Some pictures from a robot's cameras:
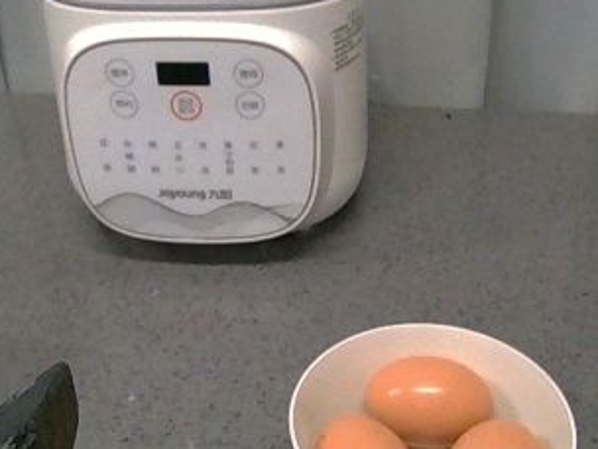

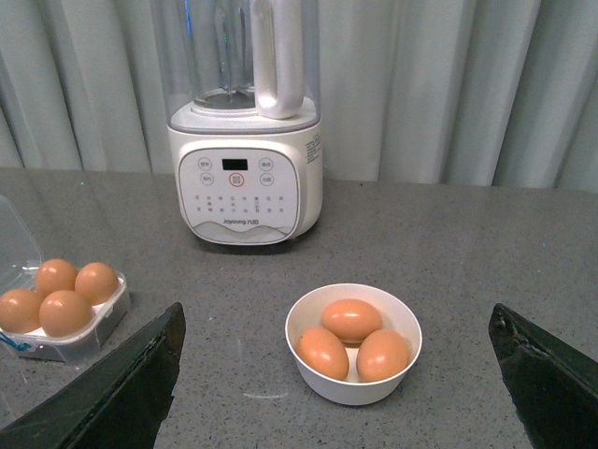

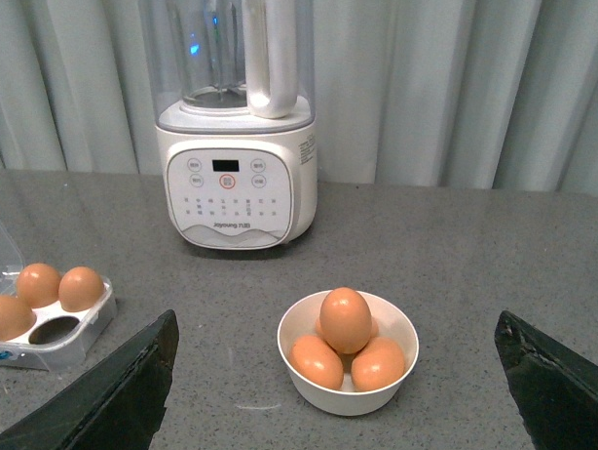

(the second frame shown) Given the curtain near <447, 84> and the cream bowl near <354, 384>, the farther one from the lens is the curtain.
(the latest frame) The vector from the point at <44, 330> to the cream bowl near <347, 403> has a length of 0.29m.
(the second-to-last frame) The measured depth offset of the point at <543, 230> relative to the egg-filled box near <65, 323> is 0.22m.
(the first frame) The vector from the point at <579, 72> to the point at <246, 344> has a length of 0.44m.
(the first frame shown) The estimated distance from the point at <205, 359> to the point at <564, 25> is 0.46m.
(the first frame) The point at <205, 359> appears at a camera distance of 0.43m.
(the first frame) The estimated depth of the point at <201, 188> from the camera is 0.47m.
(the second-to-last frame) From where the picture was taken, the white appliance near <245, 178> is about 0.44m away.
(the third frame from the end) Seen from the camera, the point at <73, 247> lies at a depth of 0.53m.
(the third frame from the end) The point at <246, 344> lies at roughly 0.44m from the camera.
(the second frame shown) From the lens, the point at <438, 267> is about 0.48m away.
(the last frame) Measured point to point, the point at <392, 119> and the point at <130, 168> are 0.50m apart.
